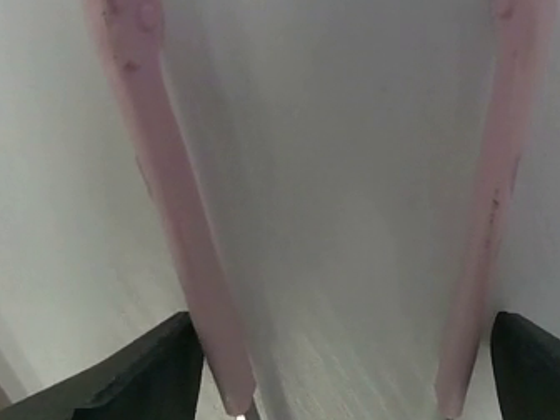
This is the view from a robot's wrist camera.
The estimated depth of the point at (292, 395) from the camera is 6.2 inches.
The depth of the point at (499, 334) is 5.5 inches.
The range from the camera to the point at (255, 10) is 5.5 inches.
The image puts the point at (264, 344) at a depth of 6.1 inches.
